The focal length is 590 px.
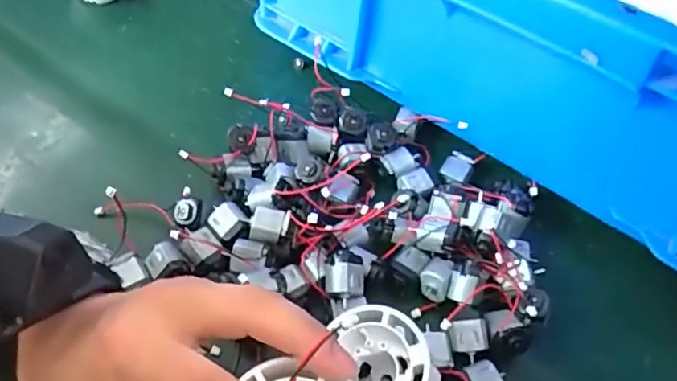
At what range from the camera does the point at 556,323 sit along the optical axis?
0.358m

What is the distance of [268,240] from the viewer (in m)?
0.315

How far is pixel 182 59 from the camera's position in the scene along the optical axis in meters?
0.442

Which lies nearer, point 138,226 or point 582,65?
point 582,65

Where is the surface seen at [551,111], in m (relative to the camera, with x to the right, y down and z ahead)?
(0.119, -0.044, 0.328)

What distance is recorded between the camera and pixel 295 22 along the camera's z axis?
1.355ft

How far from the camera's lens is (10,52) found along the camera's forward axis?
44.6cm

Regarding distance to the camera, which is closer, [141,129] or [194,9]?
[141,129]

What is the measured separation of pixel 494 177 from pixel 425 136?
0.056 m

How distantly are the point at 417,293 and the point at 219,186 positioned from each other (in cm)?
13.5

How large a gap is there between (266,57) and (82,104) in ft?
0.439

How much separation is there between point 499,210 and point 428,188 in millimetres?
44

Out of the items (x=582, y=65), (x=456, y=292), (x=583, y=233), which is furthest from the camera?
(x=583, y=233)

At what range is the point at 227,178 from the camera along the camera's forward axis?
352 millimetres

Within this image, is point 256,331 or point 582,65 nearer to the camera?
point 256,331

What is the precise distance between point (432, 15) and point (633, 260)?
18.3cm

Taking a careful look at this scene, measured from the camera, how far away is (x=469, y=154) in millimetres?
372

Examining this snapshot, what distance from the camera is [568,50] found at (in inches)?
10.74

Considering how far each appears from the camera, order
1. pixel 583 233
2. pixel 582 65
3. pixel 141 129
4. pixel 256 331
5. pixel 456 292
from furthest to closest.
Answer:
pixel 141 129
pixel 583 233
pixel 456 292
pixel 582 65
pixel 256 331

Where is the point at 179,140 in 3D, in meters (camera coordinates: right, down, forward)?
(-0.106, -0.034, 0.393)

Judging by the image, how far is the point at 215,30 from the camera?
1.518ft

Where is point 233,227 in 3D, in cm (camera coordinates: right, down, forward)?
(-5.8, 2.0, 32.3)
